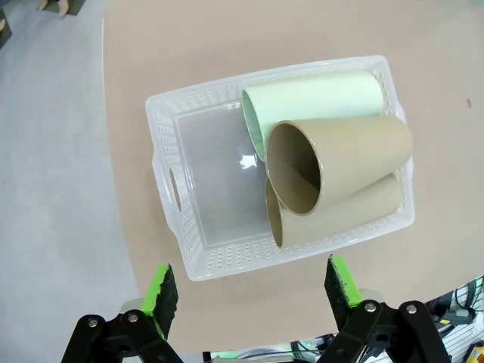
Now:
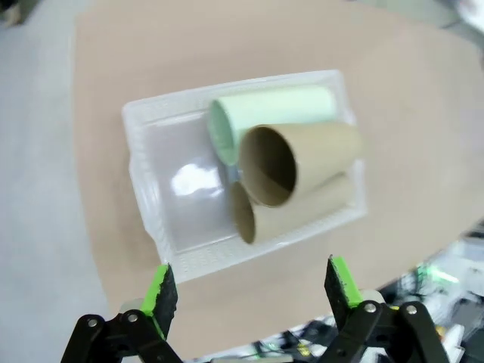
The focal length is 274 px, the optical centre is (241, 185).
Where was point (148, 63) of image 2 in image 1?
[180, 52]
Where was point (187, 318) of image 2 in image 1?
[214, 312]
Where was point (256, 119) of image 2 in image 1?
[287, 113]
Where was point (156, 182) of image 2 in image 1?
[188, 175]
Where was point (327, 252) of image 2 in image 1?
[371, 259]
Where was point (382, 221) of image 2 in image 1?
[437, 228]
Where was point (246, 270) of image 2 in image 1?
[279, 271]
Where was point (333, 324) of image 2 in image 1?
hidden
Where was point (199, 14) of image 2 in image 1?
out of view
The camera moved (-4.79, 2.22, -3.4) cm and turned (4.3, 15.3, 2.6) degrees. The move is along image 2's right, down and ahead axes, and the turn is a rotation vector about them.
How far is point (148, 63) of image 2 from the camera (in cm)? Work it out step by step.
Match in image 1: (180, 52)
Lens distortion: too large to triangulate
Depth ≈ 35.5 cm
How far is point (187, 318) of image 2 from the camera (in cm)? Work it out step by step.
Match in image 1: (214, 312)
Lens distortion: too large to triangulate
Depth ≈ 38.1 cm
